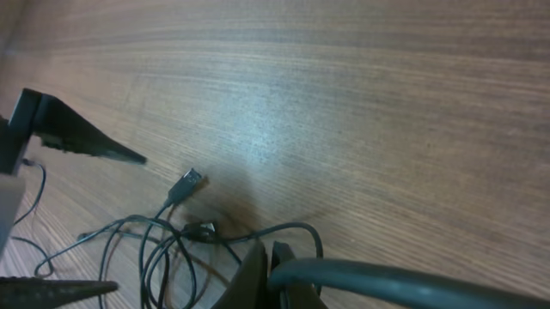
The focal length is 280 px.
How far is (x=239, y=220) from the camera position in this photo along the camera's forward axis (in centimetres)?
22.7

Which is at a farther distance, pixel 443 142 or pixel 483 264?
pixel 443 142

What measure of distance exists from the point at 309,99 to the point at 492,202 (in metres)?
0.132

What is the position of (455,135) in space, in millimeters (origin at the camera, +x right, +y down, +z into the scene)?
(108, -11, 163)

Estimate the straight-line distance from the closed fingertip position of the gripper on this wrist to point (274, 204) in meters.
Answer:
0.119

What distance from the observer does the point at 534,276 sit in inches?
5.27

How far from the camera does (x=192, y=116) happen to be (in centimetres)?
28.3

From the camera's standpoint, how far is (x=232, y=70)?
26.8 centimetres

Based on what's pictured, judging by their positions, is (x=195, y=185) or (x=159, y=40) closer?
(x=195, y=185)

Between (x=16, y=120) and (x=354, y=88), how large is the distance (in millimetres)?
213

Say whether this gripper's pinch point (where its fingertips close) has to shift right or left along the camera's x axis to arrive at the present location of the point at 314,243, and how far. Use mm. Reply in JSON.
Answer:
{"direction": "right", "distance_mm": 30}

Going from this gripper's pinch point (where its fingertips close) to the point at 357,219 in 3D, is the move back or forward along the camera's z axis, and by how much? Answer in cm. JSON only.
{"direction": "forward", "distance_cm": 8.6}

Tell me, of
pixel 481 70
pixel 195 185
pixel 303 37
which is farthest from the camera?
pixel 195 185

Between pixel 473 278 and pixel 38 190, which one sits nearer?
pixel 473 278

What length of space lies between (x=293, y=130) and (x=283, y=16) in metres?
0.110

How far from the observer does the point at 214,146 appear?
0.258 metres

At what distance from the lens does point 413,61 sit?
18.5cm

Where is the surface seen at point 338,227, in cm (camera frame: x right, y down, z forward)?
(4.4, 4.9, 18.6)

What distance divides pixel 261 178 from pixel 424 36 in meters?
0.153

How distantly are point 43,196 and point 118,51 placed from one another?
243mm

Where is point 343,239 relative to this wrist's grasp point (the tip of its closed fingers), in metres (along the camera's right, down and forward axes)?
(0.047, 0.022, 0.088)

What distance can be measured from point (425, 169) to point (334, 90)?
84mm

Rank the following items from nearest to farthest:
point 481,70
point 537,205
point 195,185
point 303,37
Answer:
point 537,205 → point 481,70 → point 303,37 → point 195,185

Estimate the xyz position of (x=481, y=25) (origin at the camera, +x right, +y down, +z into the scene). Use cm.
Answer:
(12.8, -7.9, 16.9)

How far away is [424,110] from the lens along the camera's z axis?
175mm

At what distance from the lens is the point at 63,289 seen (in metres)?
0.181

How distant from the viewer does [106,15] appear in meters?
0.438
